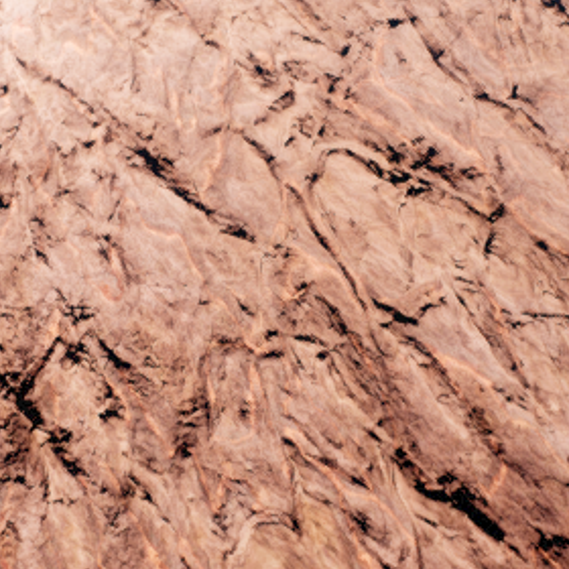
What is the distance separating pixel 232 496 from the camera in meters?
2.70

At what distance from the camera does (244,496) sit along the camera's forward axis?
8.87 ft

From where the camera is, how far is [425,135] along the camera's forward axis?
12.8 feet

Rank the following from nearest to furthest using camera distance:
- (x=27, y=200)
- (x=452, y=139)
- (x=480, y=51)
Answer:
(x=27, y=200) → (x=452, y=139) → (x=480, y=51)

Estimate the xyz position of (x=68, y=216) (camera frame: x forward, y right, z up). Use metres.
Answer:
(3.49, -1.20, 0.37)

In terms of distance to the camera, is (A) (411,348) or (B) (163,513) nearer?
(B) (163,513)

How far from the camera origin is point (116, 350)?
3052mm

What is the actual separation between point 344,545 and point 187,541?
639 millimetres

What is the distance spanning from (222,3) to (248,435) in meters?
2.89

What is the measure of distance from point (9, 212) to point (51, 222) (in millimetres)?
281

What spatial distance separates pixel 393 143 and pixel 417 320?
44.5 inches

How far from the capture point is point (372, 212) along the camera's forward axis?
3.57 m

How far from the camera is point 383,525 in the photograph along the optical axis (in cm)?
269

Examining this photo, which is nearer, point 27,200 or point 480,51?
point 27,200

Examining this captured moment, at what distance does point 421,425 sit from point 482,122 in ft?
6.41

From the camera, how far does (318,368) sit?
10.1ft

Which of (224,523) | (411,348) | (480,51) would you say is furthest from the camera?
(480,51)

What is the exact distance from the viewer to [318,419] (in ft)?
9.58

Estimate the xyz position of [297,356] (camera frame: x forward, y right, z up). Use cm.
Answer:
(309, 5, -35)

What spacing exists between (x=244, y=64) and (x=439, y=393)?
7.55 feet

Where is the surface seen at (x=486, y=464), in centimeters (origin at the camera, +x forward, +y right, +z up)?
(290, 86, -79)

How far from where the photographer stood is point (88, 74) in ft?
13.2

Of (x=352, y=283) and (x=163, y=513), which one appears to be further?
(x=352, y=283)
